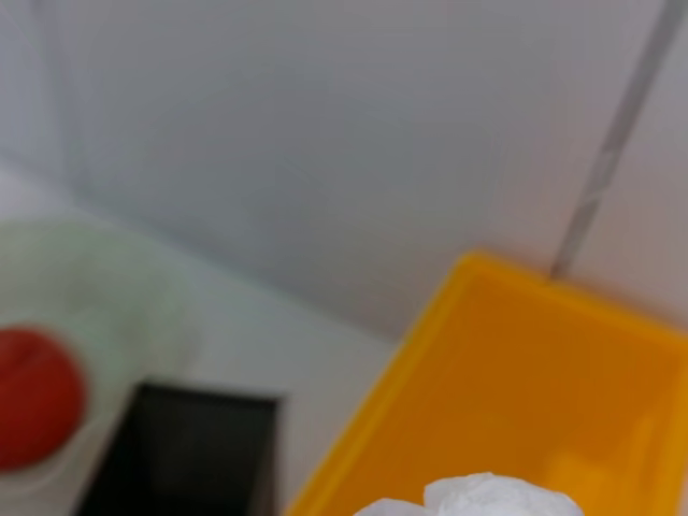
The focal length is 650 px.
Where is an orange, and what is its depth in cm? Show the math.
Pixel: (38, 399)
Opposite edges: (44, 334), (44, 459)
Apparent size = 459 - 334 = 125 px
True size ≈ 7.2 cm
Depth = focal length · true size / apparent size = 650 · 7.2 / 125 = 37.4 cm
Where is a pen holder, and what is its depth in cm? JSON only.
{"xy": [182, 440], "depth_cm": 33.1}
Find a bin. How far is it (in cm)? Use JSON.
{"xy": [538, 399], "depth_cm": 43.3}
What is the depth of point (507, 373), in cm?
43.7
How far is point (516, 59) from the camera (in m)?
0.340
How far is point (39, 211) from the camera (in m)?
0.542
